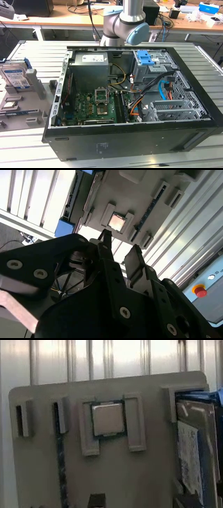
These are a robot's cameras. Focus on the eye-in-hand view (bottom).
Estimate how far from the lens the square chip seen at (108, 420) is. That's 33.7 cm.
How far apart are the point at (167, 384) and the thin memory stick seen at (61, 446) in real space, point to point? About 12.6 cm, straight-line.
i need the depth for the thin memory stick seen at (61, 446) The camera is 33.8 cm from the thin memory stick seen at (61, 446).
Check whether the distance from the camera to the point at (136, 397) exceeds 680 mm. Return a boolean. False
